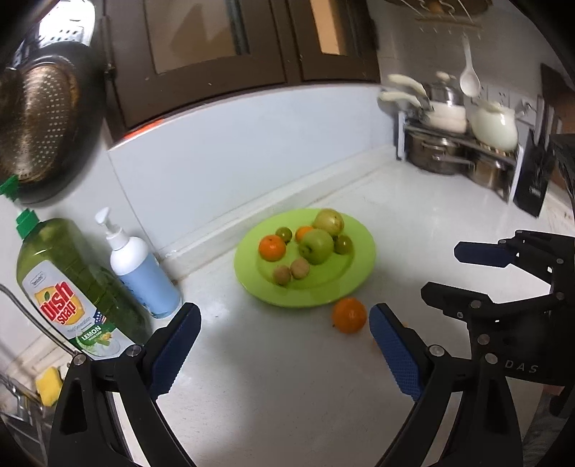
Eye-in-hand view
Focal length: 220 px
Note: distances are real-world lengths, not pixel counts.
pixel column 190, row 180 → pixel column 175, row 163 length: 3.9 cm.
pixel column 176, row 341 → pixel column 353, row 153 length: 56.0 cm.
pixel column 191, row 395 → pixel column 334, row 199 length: 45.4 cm.
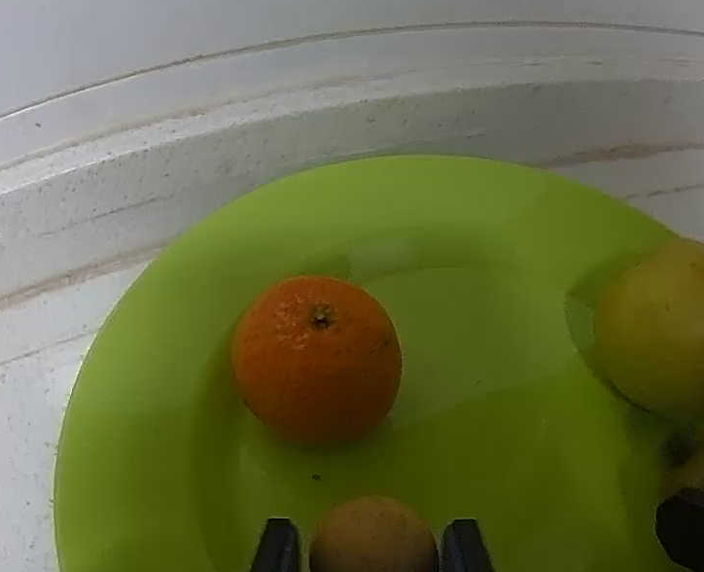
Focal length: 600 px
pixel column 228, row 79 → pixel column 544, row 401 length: 14.1 cm.
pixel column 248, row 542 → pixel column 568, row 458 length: 8.8 cm.
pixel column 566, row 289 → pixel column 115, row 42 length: 16.5 cm.
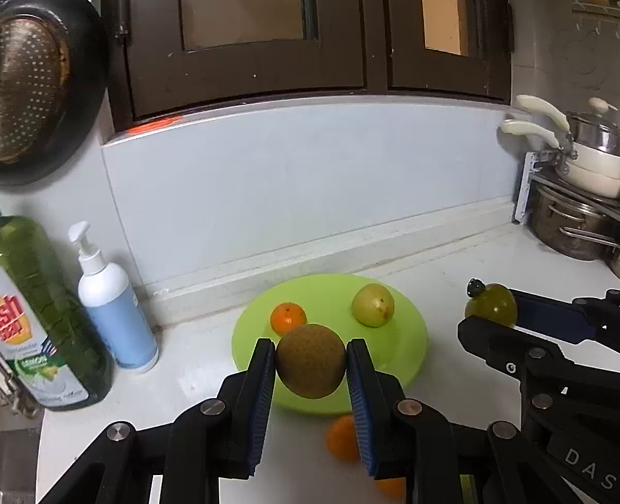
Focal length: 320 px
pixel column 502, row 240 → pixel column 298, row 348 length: 57.8 cm.
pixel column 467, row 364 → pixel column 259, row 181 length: 32.5 cm.
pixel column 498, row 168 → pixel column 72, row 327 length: 72.4 cm.
